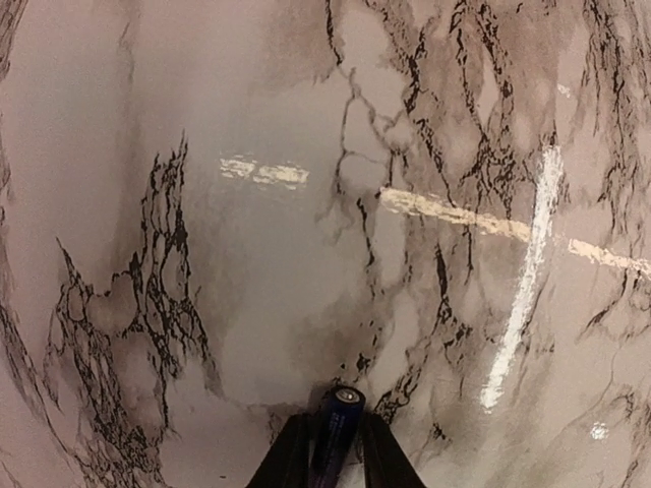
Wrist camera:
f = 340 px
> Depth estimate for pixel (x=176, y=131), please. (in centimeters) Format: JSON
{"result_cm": 8.4}
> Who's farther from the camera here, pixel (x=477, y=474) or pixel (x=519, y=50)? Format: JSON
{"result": "pixel (x=477, y=474)"}
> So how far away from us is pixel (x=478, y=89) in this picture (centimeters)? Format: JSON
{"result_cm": 7.9}
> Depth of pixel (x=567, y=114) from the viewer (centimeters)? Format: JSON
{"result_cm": 7.9}
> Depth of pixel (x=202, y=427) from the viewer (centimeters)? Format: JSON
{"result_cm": 9.7}
